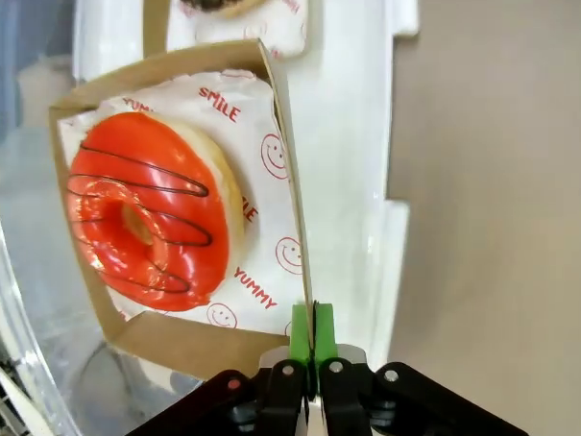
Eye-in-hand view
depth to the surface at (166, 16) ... 0.239 m
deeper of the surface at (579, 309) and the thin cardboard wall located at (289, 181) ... The surface at (579, 309)
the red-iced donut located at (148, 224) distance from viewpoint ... 0.128 m
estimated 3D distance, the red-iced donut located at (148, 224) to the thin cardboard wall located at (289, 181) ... 0.057 m
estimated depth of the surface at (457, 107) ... 0.198 m
